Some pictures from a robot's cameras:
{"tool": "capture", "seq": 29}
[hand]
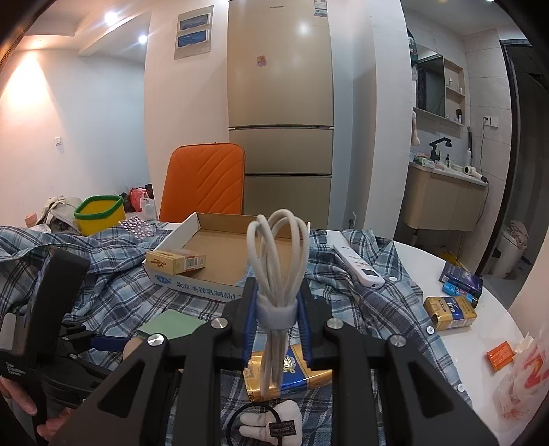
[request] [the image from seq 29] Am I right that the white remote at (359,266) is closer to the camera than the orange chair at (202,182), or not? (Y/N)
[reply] Y
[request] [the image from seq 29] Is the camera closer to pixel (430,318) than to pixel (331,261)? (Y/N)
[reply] Y
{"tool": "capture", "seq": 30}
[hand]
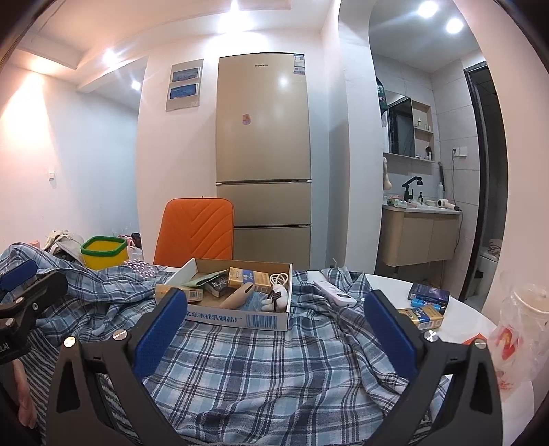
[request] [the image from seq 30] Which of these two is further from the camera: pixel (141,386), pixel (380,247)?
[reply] Pixel (380,247)
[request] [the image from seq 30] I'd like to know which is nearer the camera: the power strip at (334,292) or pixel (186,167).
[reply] The power strip at (334,292)
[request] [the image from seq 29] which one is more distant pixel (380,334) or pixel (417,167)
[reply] Pixel (417,167)
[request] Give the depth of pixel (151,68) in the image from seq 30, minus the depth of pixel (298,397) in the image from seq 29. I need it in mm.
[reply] 1199 millimetres
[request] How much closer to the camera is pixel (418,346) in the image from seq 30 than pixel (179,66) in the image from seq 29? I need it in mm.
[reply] 1130 millimetres
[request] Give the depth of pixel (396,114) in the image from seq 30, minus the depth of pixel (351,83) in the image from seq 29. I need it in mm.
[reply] 224 millimetres
